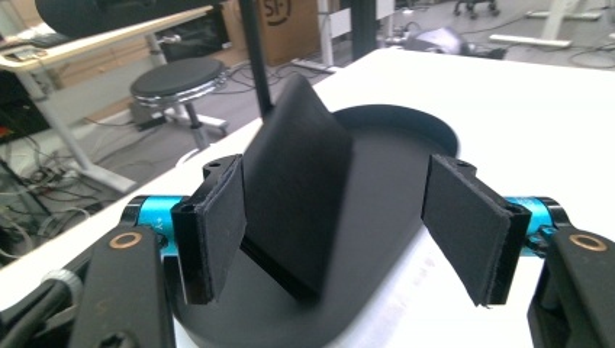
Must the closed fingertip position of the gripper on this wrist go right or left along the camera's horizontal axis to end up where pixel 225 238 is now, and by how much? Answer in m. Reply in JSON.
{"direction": "left", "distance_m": 0.033}

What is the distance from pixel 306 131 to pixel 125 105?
2157 millimetres

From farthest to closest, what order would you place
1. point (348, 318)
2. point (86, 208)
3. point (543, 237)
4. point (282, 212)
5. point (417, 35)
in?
point (417, 35) > point (86, 208) > point (282, 212) > point (348, 318) > point (543, 237)

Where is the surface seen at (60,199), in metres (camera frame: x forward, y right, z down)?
(1.451, -1.146, 0.124)

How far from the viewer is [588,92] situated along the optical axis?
38.5cm

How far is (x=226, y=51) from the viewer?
2.47m

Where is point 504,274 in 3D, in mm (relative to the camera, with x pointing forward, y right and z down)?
(72, 46, 24)

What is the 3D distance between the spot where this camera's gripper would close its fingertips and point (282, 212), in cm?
9.9

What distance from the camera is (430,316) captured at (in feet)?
0.64

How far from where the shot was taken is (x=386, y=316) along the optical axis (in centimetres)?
19.7

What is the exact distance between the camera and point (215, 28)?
8.112 feet

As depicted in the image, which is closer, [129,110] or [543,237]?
[543,237]

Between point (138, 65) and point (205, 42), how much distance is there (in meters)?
1.04

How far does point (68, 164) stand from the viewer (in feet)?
5.19

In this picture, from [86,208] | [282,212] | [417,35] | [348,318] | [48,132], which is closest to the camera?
[348,318]

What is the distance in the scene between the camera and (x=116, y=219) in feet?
1.04

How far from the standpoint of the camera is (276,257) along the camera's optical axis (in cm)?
19.0

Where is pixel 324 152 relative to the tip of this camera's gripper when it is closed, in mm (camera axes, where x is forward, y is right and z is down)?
(168, 5, -24)

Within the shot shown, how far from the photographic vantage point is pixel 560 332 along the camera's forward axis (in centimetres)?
6.3

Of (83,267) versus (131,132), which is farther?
(131,132)

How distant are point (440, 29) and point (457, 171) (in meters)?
2.08

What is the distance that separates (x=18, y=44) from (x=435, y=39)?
1.91 meters

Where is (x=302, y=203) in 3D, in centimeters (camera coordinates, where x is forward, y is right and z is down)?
(22.7, -0.3, 2.2)

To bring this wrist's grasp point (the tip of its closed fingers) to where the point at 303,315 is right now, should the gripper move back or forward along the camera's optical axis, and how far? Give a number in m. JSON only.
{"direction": "forward", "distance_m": 0.091}

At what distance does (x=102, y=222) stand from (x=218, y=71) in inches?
31.21

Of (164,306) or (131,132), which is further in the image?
(131,132)

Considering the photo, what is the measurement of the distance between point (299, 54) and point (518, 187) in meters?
2.37
